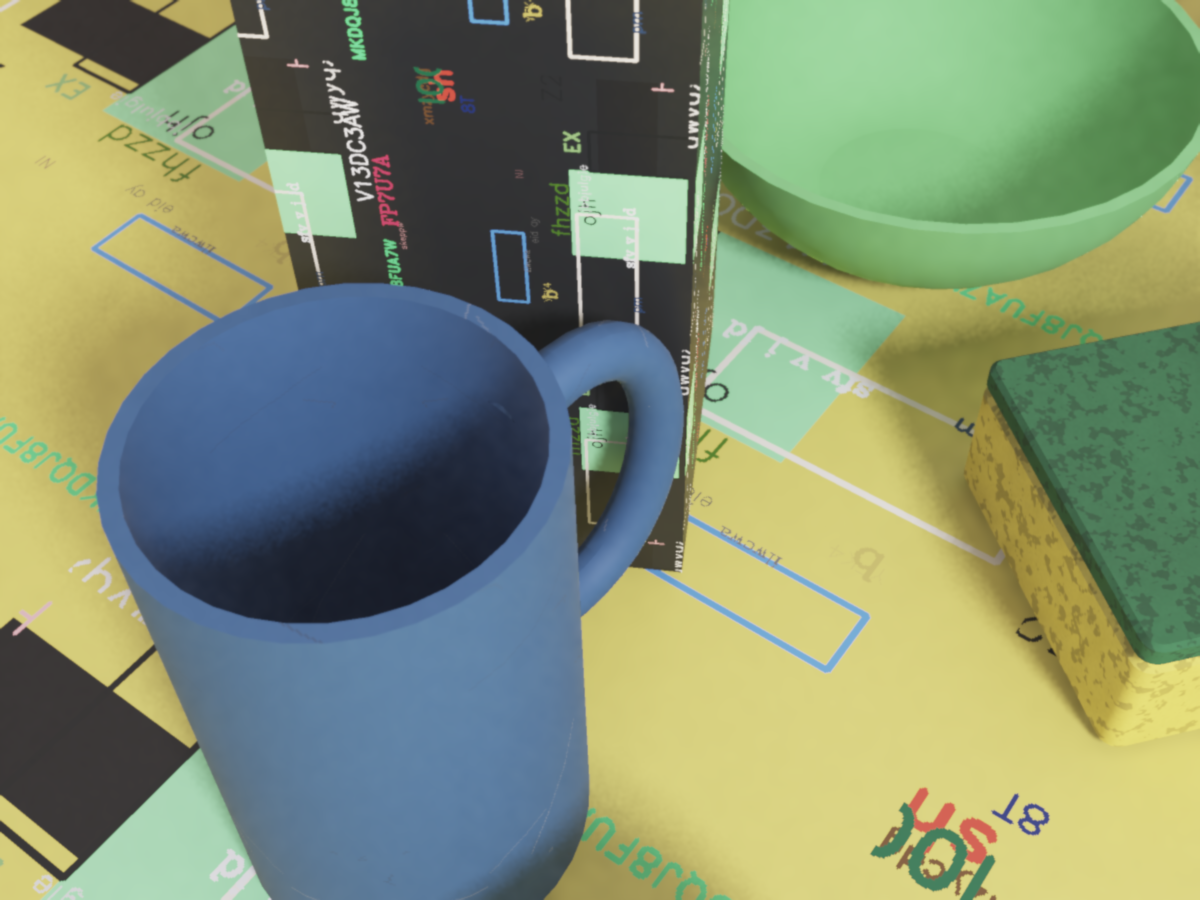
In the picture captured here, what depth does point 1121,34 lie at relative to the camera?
1.259ft

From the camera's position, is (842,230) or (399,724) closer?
(399,724)

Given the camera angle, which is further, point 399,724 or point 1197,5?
point 1197,5

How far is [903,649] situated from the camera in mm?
304

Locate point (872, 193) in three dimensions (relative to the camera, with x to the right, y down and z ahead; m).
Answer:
(0.071, -0.066, 0.389)

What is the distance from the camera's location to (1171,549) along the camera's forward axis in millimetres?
274

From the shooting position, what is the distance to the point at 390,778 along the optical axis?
0.705 ft

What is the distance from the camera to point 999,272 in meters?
0.334

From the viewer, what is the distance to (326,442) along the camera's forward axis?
25.1cm

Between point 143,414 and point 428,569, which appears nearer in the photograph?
point 143,414

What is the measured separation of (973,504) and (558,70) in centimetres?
15.2

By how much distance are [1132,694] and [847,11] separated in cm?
21.4

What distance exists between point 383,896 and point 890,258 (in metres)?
0.175

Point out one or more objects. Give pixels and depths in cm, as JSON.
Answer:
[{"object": "bowl", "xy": [956, 129], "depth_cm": 40.5}]

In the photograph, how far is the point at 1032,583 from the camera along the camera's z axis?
30.4 centimetres

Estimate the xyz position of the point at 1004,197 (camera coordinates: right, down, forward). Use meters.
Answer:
(0.104, -0.065, 0.387)

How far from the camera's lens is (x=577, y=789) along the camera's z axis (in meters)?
0.263

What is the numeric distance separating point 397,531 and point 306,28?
0.299 feet
